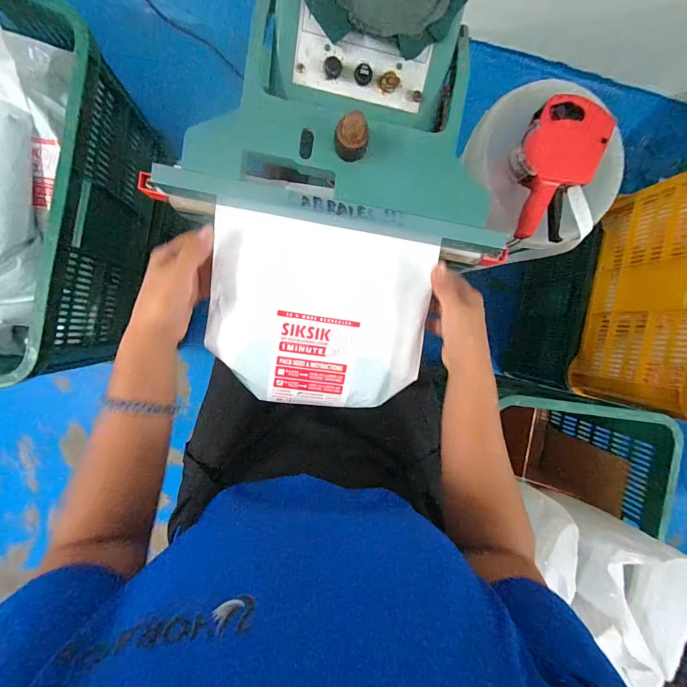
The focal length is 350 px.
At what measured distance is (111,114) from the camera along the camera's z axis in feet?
1.764

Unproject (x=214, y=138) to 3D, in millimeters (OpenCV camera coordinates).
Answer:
(-122, -196, 329)

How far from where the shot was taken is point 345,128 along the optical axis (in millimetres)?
303

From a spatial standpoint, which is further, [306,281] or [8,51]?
[8,51]

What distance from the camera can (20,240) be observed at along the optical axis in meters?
0.477

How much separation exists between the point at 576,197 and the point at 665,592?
25.21 inches

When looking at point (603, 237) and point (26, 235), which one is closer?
point (26, 235)

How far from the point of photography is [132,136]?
0.603 meters

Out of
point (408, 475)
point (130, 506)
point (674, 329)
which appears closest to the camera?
point (130, 506)

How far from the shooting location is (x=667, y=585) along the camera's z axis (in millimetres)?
537

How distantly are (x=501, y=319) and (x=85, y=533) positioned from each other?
110.5 cm

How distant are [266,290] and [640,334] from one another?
2.570 feet

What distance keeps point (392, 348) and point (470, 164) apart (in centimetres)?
38.2

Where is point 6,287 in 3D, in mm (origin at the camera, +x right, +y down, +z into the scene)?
(-465, -77, 477)

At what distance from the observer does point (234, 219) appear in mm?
369

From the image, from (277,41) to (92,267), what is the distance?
0.440 metres

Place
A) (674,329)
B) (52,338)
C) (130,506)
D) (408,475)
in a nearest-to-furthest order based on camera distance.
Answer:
(130,506) → (408,475) → (52,338) → (674,329)

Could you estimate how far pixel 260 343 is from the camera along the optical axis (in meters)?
0.389

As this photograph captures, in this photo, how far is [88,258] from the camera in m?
0.540

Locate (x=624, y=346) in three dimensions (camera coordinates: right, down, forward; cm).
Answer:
(61.2, 0.7, 75.3)

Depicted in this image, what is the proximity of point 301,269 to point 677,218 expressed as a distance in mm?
769

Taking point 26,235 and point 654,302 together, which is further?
point 654,302

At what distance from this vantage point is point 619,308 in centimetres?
77.3
